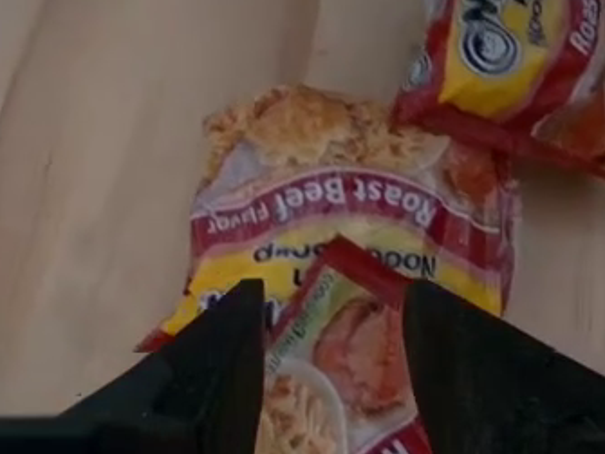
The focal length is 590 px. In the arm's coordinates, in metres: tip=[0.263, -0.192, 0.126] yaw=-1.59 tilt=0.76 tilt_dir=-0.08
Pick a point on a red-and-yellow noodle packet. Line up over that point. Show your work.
Red-and-yellow noodle packet: at (327, 416)
Going straight down, the gripper lands at: (305, 374)
Error right in the image ≈ 0.006 m
Error up in the image ≈ -0.013 m
Image right, in the arm's axes = (cos(yaw), sin(yaw)) = (cos(-1.59), sin(-1.59)) = (-0.019, -1.000)
Image up, in the arm's axes = (-sin(yaw), cos(yaw)) = (1.000, -0.019)
Move = error right × image right + error up × image up = 0.006 × (-0.019, -1.000) + (-0.013) × (1.000, -0.019) = (-0.013, -0.006) m
Target = tip + move = (0.263, -0.192) + (-0.013, -0.006) = (0.250, -0.198) m
Length of the move = √((-0.013)² + (-0.006)²) = 0.014 m
Lined up before the move (within 0.02 m)? 0.014 < 0.02, so yes
